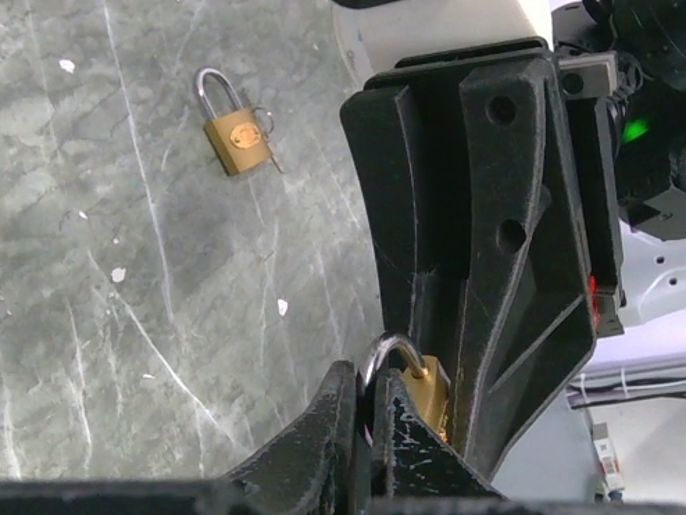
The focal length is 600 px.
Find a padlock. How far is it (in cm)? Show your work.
Location: (236, 136)
Opposite edges: (204, 68), (251, 167)
Apparent size = √((251 - 204)² + (167 - 68)²) = 110 px
Real size ≈ 6.2 cm
Distance = focal length · real size / apparent size = 600 · 6.2 / 110 = 33.8 cm
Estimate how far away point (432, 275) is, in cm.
18.5
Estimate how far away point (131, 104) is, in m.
0.288
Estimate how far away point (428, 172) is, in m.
0.182
